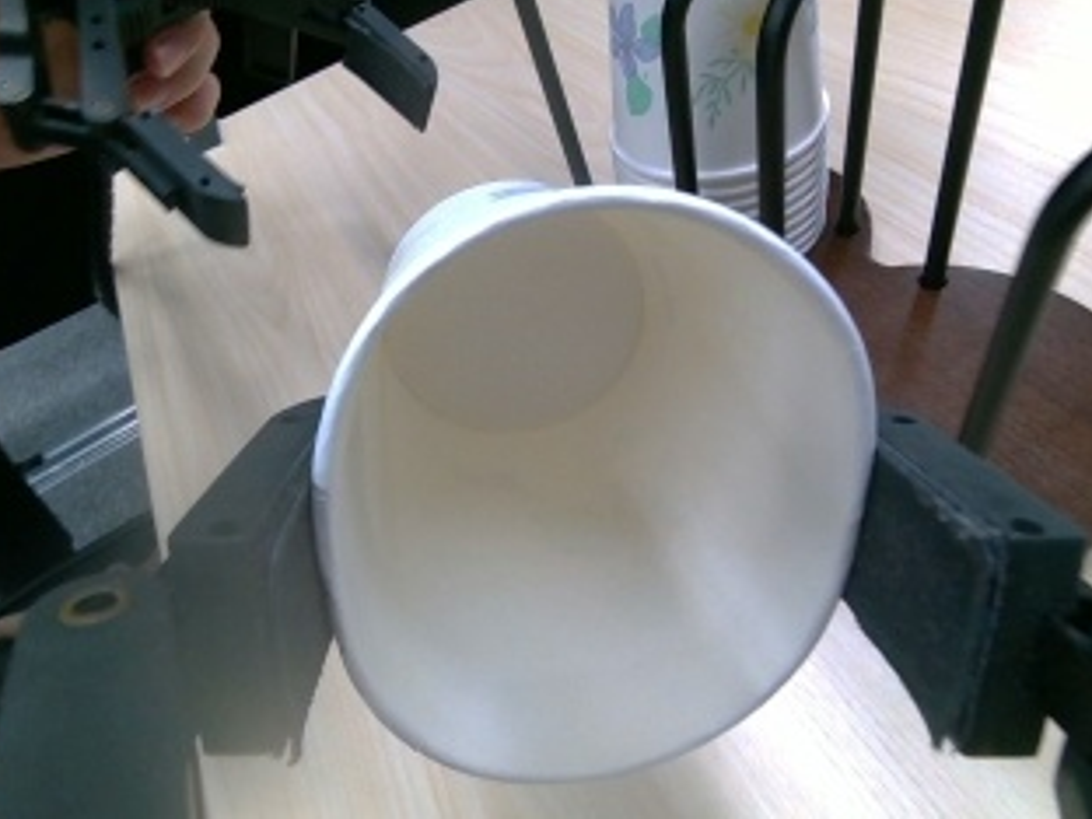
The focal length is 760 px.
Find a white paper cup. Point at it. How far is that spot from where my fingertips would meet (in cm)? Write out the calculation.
Where the fingertips would meet: pixel (583, 442), depth ≈ 11.2 cm
White paper cup: pixel (593, 449), depth ≈ 14.7 cm
Forward = object depth − fingertip depth = 14.7 − 11.2 = 3.5 cm
Right of the fingertips ≈ 0.5 cm
Down from the fingertips ≈ 0.3 cm
Straight-line distance = √(forward² + right² + down²) = √(3.5² + 0.5² + 0.3²) = 3.5 cm
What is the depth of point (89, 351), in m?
1.52
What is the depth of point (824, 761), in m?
0.17
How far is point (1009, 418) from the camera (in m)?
0.21
